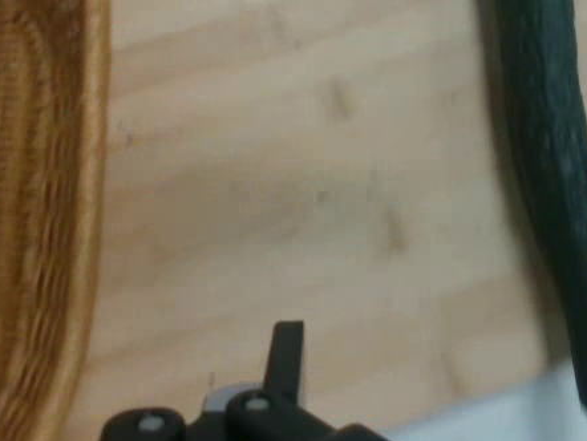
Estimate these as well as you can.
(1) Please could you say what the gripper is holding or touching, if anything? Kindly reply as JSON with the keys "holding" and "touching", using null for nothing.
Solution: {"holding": null, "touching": null}
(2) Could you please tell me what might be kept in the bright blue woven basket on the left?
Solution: The basket is actually golden brown.
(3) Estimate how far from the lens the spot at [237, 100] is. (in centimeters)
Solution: About 40.1 centimetres
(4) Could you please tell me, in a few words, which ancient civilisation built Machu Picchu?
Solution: The Inca civilisation
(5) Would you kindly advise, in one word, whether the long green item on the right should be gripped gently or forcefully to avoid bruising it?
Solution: Gently
